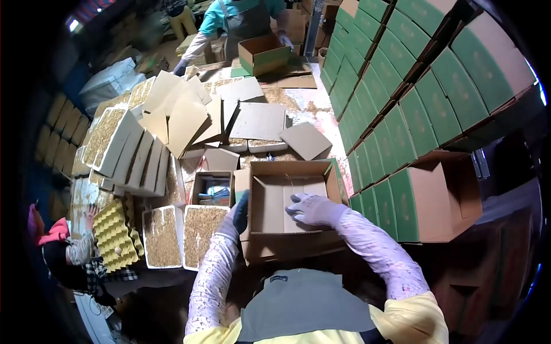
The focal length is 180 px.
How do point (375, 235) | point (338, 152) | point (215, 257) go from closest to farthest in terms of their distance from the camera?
1. point (375, 235)
2. point (215, 257)
3. point (338, 152)

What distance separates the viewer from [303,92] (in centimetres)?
101.0

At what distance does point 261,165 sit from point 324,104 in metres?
0.69

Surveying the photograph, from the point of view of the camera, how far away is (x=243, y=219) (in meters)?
0.48

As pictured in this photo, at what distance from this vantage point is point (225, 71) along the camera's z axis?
3.332 feet

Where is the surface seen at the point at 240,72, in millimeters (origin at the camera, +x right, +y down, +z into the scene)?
(-309, -655, 961)

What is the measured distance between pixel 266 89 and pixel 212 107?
390 mm

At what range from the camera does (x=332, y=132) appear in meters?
0.93

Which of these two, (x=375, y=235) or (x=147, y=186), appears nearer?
(x=375, y=235)

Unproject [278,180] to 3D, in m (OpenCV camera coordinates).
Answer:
(-0.033, 0.018, 0.583)

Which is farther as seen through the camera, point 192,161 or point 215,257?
point 192,161

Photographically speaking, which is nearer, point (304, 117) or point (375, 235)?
point (375, 235)

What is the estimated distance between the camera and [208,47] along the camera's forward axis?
1496 mm

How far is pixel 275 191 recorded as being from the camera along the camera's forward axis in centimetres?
56.3

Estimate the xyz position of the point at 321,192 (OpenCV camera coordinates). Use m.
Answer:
(0.110, 0.057, 0.573)

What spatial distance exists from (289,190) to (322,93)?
2.516ft

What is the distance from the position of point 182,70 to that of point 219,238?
985 mm

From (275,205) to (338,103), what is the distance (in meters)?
0.69

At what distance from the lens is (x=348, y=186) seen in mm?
829

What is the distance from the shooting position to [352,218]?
0.37m

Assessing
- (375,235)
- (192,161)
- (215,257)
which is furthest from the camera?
(192,161)

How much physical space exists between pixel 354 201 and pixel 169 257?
0.75 meters

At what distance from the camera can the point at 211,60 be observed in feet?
5.39
